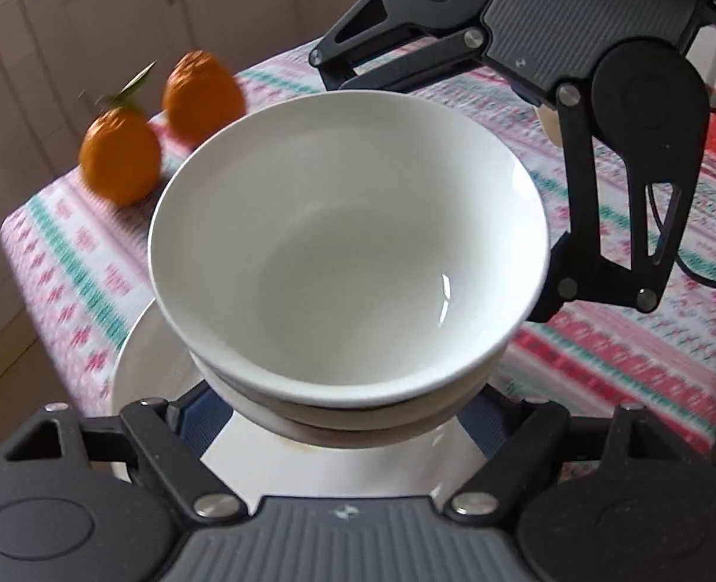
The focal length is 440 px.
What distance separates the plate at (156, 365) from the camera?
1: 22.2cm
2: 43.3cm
1
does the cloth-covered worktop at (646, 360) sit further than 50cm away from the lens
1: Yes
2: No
2
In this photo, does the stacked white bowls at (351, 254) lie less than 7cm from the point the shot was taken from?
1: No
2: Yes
1
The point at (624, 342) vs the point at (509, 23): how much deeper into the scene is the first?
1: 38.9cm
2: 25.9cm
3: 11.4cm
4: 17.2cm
3
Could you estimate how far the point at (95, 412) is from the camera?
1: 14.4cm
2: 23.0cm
2
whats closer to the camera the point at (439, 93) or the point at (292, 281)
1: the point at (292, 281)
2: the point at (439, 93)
1
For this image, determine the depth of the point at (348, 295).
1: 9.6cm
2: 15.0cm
2
